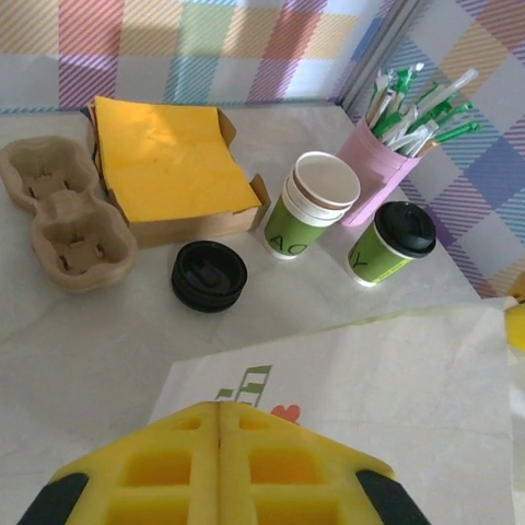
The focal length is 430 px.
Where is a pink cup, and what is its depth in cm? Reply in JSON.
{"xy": [381, 168], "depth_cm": 60.3}
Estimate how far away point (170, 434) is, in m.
0.074
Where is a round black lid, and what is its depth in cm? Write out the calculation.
Pixel: (405, 226)
Edge pixels: (383, 205), (430, 251)
Size in the image = √((430 − 383)² + (251 − 205)²) = 66 px
True size ≈ 8.4 cm
Depth = focal length × true size ÷ size in the image = 430 × 8.4 ÷ 66 = 54.7 cm
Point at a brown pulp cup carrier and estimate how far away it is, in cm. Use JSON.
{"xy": [84, 245], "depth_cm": 51.9}
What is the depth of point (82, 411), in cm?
43.6
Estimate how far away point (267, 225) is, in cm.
61.0
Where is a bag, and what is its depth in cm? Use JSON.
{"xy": [408, 388], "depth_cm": 19.7}
